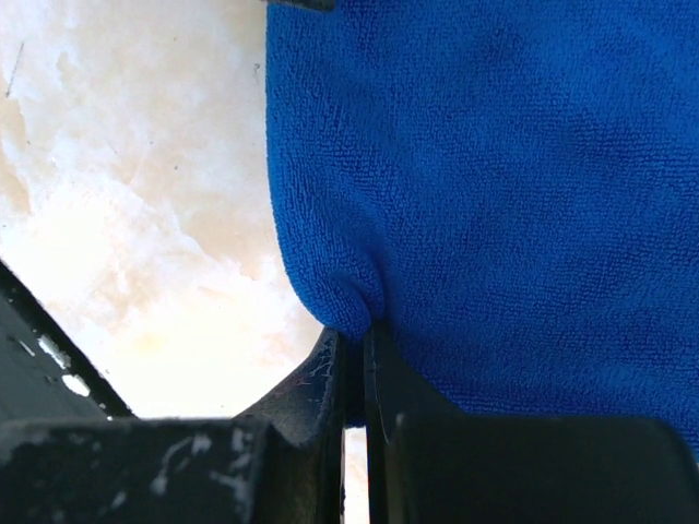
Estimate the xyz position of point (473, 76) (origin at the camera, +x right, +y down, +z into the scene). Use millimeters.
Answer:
(32, -47, 118)

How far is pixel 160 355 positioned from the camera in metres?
0.179

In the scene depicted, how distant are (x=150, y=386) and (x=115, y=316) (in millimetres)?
30

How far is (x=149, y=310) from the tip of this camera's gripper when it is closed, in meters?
0.081

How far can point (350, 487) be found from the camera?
0.563ft

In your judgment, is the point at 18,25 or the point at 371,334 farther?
the point at 18,25

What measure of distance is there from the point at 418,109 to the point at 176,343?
0.392 feet

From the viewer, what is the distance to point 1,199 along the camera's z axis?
17.9 cm

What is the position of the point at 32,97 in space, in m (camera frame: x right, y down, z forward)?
(-0.107, -0.056, 0.165)

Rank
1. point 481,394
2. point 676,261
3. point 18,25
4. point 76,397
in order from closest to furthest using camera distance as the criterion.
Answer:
point 676,261 → point 481,394 → point 18,25 → point 76,397

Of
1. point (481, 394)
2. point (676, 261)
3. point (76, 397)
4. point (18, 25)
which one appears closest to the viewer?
point (676, 261)

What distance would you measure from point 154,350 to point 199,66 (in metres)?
0.102

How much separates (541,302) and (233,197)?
100 millimetres

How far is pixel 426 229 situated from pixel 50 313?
0.495 ft

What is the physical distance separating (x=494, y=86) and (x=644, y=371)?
0.086 m

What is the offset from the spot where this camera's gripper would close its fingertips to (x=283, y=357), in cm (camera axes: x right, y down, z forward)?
(-2.7, 1.2, 1.7)

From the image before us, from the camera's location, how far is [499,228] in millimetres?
125

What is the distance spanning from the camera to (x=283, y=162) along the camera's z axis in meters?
0.127

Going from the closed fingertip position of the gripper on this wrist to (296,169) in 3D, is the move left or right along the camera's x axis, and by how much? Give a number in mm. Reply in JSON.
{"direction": "left", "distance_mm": 18}

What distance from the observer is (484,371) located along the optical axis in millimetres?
135

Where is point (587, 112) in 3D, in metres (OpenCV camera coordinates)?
(0.058, -0.037, 0.113)

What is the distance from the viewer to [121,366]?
0.185 m

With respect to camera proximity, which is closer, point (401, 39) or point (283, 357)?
point (401, 39)

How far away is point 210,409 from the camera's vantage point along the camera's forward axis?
0.180m

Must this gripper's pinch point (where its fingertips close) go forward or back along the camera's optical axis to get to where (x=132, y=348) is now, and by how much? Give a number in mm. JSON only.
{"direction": "forward", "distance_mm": 33}

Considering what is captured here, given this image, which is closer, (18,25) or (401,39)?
(401,39)

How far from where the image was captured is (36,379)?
0.195m
